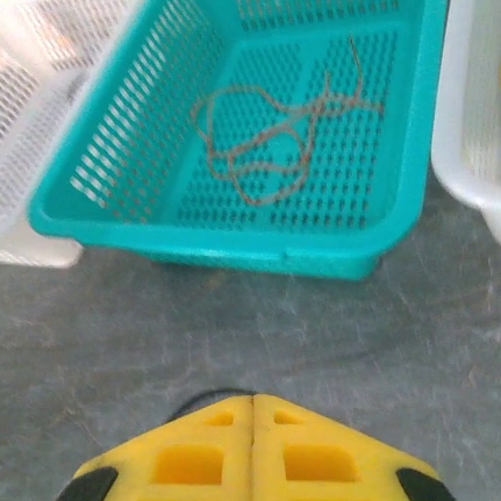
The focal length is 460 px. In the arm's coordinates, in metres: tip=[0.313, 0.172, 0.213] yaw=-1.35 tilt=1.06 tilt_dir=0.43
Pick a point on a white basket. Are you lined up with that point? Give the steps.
White basket: pixel (489, 27)
Where the gripper would land if lowered straight down: (382, 491)
Offset right in the image ≈ 0.125 m
Offset up in the image ≈ 0.276 m
Image right, in the arm's axes = (cos(yaw), sin(yaw)) = (cos(-1.35), sin(-1.35)) = (0.219, -0.976)
Image up, in the arm's axes = (-sin(yaw), cos(yaw)) = (0.976, 0.219)
Move = offset right × image right + offset up × image up = 0.125 × (0.219, -0.976) + 0.276 × (0.976, 0.219) = (0.297, -0.062) m
New position = tip + move = (0.313, 0.172) + (0.297, -0.062) = (0.610, 0.110) m
Length of the move = √(0.297² + (-0.062)²) = 0.303 m
Lined up (within 0.02 m)? 0.303 ≥ 0.02, so no
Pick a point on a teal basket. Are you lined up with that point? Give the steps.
Teal basket: pixel (128, 184)
Where the gripper would land if lowered straight down: (382, 491)
Offset right in the image ≈ -0.167 m
Offset up in the image ≈ 0.231 m
Image right, in the arm's axes = (cos(yaw), sin(yaw)) = (cos(-1.35), sin(-1.35)) = (0.219, -0.976)
Image up, in the arm's axes = (-sin(yaw), cos(yaw)) = (0.976, 0.219)
Move = offset right × image right + offset up × image up = -0.167 × (0.219, -0.976) + 0.231 × (0.976, 0.219) = (0.189, 0.214) m
New position = tip + move = (0.313, 0.172) + (0.189, 0.214) = (0.502, 0.386) m
Length of the move = √(0.189² + 0.214²) = 0.286 m
Lined up (within 0.02 m)? 0.286 ≥ 0.02, so no
